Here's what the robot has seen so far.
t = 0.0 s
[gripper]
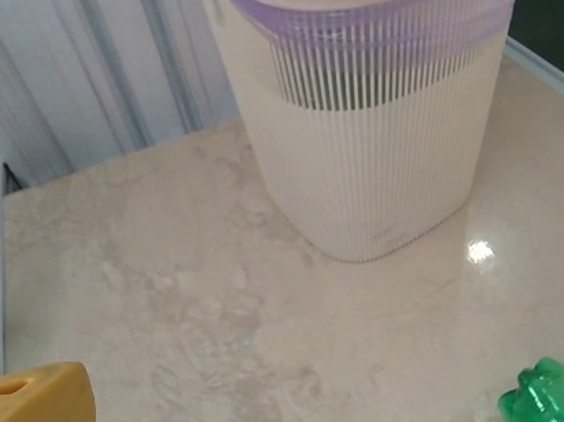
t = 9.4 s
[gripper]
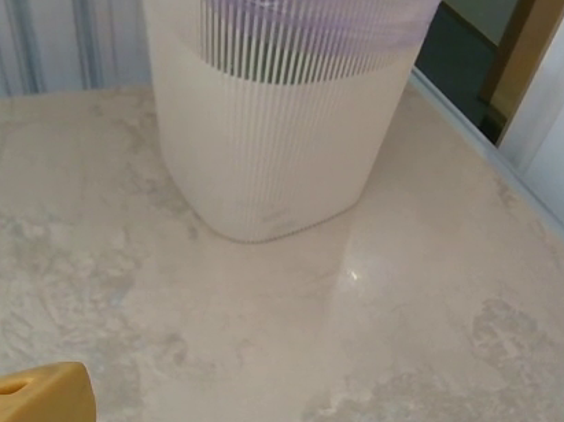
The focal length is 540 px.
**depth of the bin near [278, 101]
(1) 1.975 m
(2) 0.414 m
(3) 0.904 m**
2

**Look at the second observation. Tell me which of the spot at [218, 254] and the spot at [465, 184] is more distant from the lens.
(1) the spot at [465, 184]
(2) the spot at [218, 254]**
1

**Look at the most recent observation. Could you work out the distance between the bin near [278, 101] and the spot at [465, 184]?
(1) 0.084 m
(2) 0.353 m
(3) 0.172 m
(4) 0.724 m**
2

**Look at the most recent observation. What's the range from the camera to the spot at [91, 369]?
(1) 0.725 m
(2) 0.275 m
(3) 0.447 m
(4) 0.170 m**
3

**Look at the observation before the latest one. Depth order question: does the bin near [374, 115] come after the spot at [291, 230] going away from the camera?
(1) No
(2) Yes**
1

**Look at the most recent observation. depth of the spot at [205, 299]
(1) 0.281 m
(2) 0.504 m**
2

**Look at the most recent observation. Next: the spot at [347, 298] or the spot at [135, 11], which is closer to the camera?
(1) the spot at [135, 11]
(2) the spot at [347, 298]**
2

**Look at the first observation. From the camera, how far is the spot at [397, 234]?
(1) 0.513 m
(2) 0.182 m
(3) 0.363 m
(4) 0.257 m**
1

